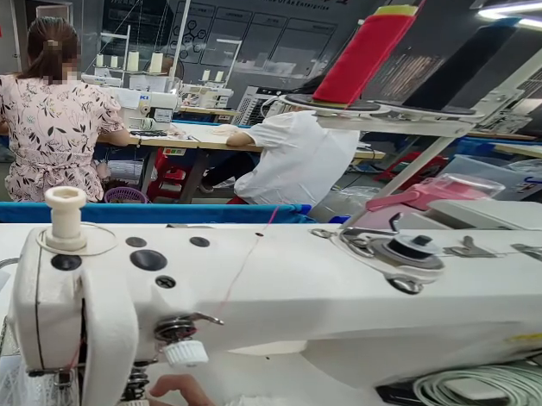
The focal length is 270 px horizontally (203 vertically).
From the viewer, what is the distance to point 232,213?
2.448 ft

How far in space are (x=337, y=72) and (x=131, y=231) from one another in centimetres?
38.4

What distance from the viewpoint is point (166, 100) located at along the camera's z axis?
129.6 centimetres

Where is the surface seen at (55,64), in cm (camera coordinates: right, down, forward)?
(-54.8, -54.6, 67.0)

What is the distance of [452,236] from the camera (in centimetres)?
26.9

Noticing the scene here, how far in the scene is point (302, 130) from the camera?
1341 millimetres

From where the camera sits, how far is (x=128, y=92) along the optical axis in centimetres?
117.6

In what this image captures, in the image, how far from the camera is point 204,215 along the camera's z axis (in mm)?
687

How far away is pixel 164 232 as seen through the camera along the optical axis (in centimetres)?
14.2

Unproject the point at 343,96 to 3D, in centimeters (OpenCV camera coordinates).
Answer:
(7.2, -16.9, 45.7)

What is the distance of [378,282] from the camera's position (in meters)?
0.175

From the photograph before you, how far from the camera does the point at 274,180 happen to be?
145.1cm

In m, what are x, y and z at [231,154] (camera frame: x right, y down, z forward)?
(-0.205, -0.379, 1.740)
